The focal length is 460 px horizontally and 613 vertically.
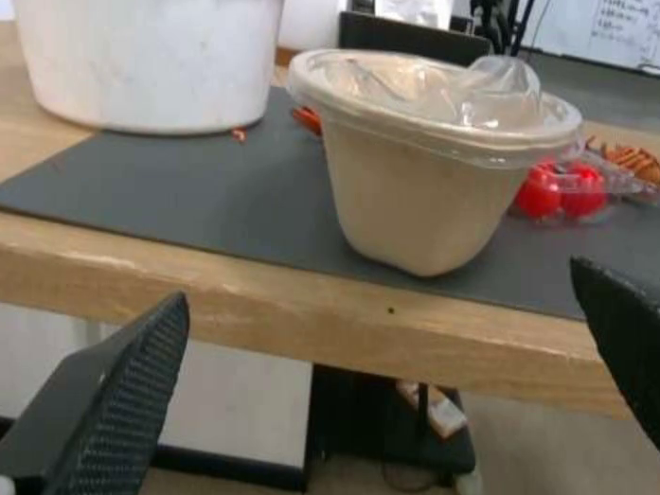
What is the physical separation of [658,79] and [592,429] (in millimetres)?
1848

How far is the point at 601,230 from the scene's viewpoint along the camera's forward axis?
0.312 m

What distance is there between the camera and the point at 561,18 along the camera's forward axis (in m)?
2.412

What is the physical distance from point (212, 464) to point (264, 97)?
0.866 metres

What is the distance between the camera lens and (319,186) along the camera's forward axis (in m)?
0.300

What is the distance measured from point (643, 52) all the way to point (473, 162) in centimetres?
293.4

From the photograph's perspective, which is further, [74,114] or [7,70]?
[7,70]

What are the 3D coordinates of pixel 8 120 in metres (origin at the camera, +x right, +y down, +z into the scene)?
(-0.225, -0.066, 0.324)

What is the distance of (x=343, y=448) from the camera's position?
1157 mm

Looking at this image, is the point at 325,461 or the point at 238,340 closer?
the point at 238,340

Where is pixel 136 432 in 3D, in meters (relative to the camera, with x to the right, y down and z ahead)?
(-0.037, 0.027, 0.089)

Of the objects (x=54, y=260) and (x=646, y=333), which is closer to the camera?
(x=646, y=333)

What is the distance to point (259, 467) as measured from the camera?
1.083 meters

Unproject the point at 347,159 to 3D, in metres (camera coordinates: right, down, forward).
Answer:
(0.007, -0.028, 0.197)

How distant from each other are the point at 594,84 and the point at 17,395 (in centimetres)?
291.4

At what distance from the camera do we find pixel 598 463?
132.3cm

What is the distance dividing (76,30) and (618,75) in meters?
2.994

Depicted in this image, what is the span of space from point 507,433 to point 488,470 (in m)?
0.164

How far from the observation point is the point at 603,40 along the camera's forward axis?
244.0cm

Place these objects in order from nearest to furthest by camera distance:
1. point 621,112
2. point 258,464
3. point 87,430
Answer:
point 87,430, point 258,464, point 621,112

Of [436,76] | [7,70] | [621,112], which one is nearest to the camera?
[436,76]

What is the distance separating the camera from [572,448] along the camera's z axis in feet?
4.441

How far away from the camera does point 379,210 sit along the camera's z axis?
0.660ft
